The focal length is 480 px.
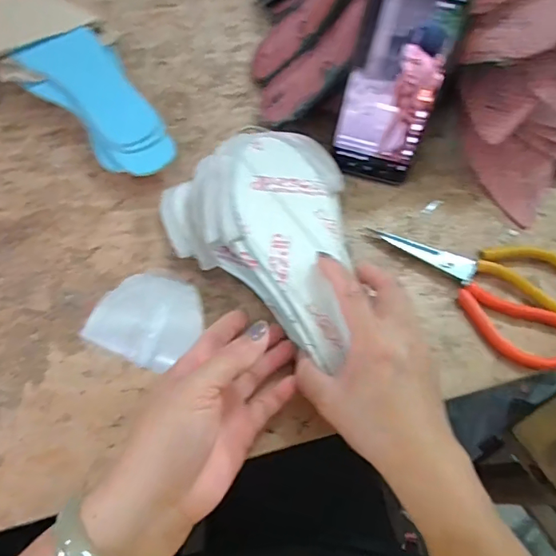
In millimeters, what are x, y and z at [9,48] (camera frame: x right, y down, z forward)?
(-262, -224, 466)

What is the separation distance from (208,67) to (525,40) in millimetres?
309

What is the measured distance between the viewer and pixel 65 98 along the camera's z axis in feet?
1.471

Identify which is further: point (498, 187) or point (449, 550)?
point (498, 187)

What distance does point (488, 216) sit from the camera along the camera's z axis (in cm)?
44.1

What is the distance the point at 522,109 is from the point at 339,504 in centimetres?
38.6

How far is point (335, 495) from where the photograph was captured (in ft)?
1.451

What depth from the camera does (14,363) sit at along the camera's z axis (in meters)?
0.369

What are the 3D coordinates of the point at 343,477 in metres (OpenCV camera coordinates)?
(0.062, 0.186, 0.447)

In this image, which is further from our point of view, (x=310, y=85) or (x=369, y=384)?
(x=310, y=85)

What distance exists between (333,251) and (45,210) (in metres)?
0.261

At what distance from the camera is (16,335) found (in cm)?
37.9

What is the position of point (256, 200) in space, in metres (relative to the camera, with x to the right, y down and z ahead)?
(-0.017, -0.061, 0.376)

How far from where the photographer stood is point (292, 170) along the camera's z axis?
39.3 cm

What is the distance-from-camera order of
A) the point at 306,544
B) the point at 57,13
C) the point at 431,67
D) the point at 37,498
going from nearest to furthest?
the point at 37,498
the point at 431,67
the point at 306,544
the point at 57,13

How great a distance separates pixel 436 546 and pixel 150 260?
11.77 inches

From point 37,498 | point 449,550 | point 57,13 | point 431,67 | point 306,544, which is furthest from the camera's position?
point 57,13

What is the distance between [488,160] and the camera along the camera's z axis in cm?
45.8

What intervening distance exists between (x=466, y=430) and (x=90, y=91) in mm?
820

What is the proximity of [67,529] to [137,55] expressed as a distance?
18.12 inches

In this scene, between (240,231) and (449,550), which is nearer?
(449,550)

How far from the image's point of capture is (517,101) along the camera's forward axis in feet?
1.359

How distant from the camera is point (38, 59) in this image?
1.503 ft
